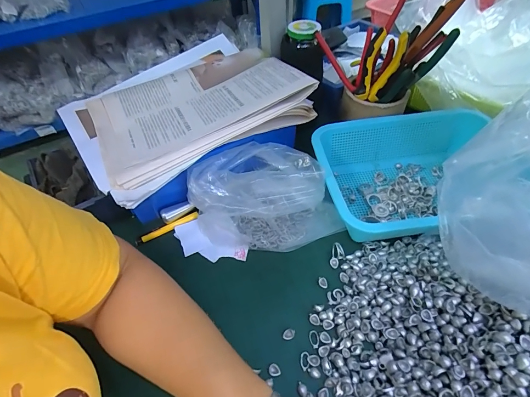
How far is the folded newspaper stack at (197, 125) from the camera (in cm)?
43.5
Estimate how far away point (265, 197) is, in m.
0.373
